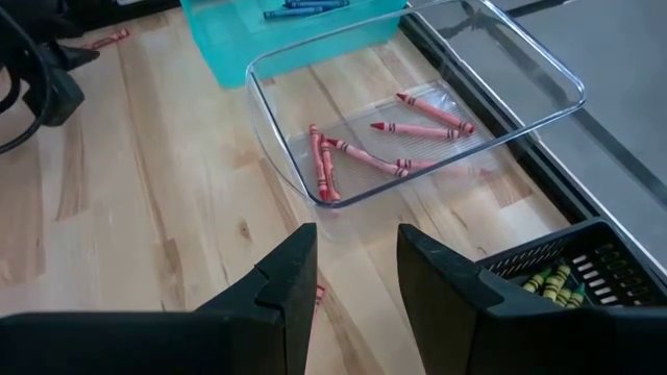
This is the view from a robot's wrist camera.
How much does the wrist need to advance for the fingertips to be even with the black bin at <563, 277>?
Approx. 0.137 m
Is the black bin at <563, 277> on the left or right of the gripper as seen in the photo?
Right
